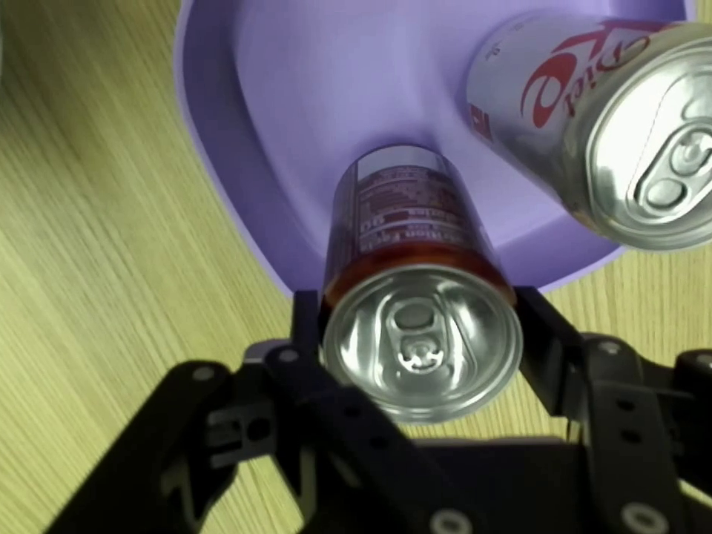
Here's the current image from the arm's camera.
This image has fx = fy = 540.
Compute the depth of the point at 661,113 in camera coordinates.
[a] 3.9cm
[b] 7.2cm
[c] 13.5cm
[c] 13.5cm

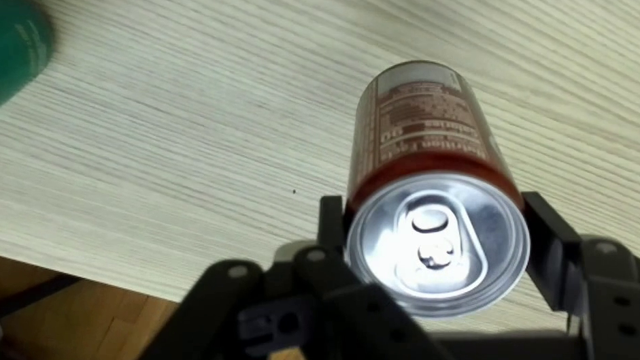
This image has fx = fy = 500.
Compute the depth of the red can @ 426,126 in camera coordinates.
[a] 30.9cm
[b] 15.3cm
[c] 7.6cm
[b] 15.3cm

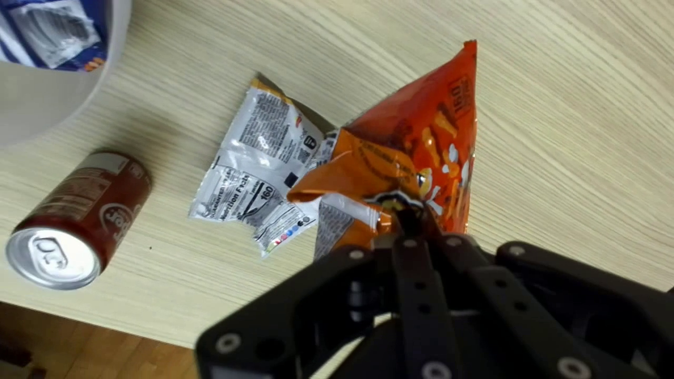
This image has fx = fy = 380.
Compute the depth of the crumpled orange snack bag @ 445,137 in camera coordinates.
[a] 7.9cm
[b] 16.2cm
[b] 16.2cm

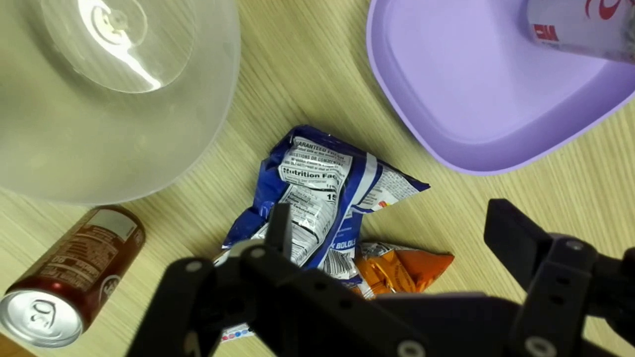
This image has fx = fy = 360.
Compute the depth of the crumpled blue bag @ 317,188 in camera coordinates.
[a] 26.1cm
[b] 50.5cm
[a] 26.1cm

